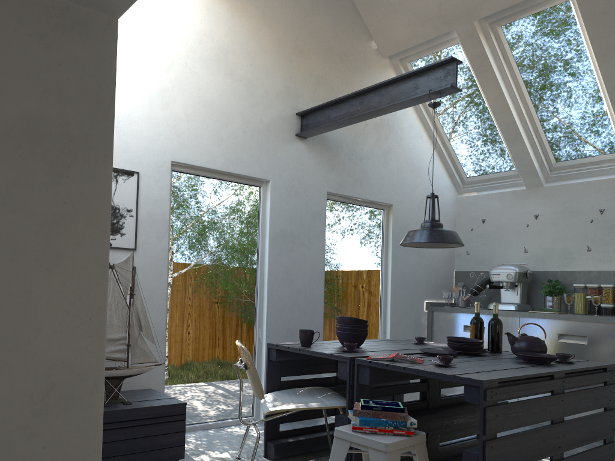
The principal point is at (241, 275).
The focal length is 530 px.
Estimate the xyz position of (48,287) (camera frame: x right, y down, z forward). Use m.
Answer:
(-0.65, 0.04, 1.77)

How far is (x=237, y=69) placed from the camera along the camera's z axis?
4.42 m

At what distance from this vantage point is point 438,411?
3329 mm

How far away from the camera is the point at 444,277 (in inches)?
242

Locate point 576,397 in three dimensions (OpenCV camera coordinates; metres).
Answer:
(1.85, 0.68, 2.92)

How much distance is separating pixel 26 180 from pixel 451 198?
5565mm

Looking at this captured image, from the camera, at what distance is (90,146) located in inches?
72.9

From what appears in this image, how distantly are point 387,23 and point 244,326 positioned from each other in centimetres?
335

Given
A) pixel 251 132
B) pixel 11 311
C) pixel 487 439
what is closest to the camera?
pixel 11 311

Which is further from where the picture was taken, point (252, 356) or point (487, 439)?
point (252, 356)

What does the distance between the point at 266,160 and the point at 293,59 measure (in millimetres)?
1018

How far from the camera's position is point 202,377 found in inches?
170

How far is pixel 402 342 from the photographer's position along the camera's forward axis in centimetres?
414

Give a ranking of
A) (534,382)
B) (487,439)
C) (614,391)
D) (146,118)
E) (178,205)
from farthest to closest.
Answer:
(178,205), (146,118), (614,391), (534,382), (487,439)

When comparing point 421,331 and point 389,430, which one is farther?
point 421,331

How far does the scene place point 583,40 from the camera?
4.45 metres

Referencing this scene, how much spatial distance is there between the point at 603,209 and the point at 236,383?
389 cm

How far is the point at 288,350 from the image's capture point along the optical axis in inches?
136

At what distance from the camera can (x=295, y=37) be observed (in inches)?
189

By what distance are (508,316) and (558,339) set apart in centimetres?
48

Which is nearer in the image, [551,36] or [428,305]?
[551,36]

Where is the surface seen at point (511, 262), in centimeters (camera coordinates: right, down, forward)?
(293, -15, 573)

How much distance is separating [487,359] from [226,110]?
8.95 ft
